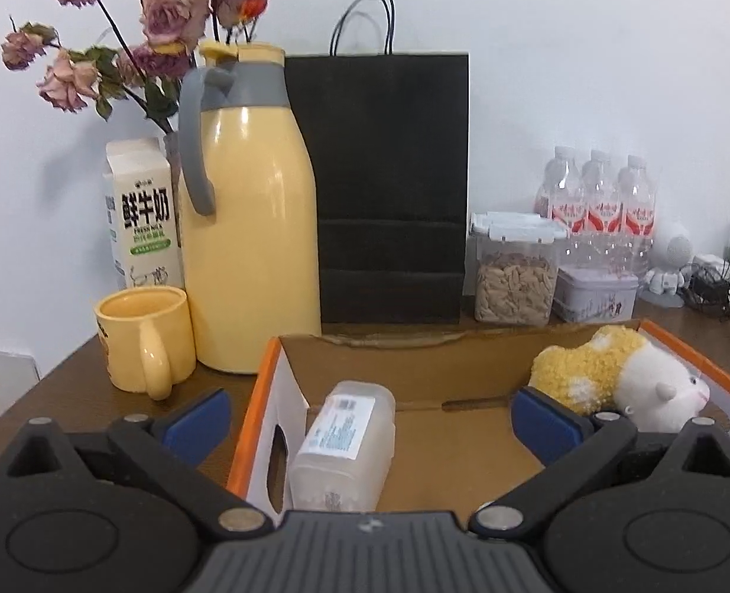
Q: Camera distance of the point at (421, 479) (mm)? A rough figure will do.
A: 279mm.
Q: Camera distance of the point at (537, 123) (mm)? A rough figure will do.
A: 569mm.
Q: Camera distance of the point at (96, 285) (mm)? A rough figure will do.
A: 665mm.
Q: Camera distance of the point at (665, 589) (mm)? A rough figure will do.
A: 38mm.
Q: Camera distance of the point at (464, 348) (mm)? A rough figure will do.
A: 344mm.
